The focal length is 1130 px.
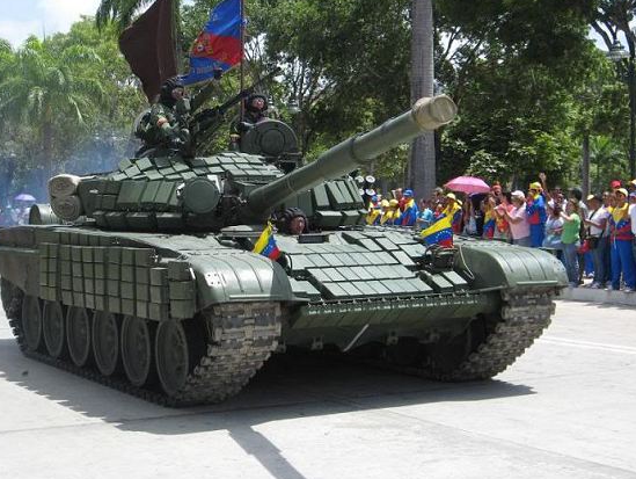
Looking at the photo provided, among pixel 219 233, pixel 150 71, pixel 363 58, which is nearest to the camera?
pixel 219 233

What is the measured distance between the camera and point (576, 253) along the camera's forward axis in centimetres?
1952

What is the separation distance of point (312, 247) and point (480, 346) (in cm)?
189

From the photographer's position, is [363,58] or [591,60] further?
[363,58]

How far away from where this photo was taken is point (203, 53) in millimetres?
19069

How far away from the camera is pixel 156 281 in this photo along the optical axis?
376 inches

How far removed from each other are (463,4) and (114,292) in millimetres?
19317

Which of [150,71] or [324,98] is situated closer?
[150,71]

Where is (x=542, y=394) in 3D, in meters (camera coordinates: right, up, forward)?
(2.10, -1.45, 10.56)

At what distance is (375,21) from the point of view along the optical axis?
113 feet

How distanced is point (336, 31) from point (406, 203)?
13767mm

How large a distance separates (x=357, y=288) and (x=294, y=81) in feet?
97.1

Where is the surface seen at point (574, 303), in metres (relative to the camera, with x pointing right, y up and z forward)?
(4.28, -1.07, 18.89)

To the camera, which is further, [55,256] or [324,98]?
[324,98]

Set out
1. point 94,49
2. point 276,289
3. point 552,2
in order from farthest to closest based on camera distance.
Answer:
point 94,49, point 552,2, point 276,289

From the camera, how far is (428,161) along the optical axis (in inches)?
856

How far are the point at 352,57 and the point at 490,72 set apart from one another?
14.7 feet

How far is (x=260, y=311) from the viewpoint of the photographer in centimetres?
917

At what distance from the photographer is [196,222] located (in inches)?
438

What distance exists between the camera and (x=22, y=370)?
41.4 feet

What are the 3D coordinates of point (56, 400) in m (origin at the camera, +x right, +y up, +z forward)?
(-2.47, -1.52, 10.60)

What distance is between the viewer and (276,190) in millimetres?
10609

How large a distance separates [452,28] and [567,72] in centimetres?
726
